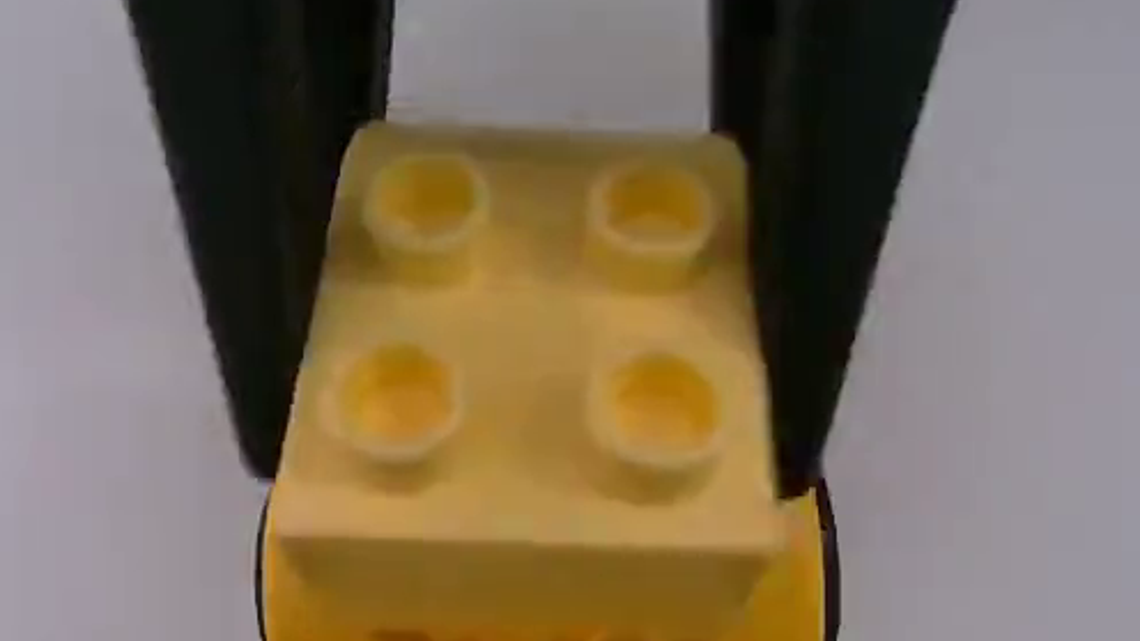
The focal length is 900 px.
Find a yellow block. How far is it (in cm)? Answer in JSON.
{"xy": [529, 446], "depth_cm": 6.1}
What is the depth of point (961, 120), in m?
0.168
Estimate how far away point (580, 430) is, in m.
0.061
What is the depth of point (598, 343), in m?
0.064
